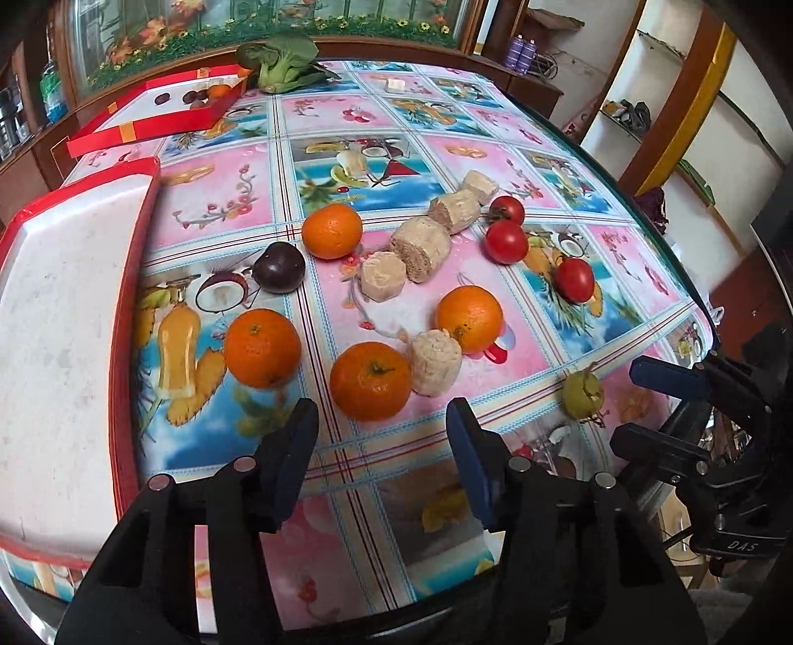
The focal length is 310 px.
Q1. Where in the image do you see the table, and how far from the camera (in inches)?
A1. x=570, y=183, 12.5 inches

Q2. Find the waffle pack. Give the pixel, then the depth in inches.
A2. I don't see any waffle pack in this image.

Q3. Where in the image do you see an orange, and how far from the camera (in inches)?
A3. x=370, y=381, 4.6 inches

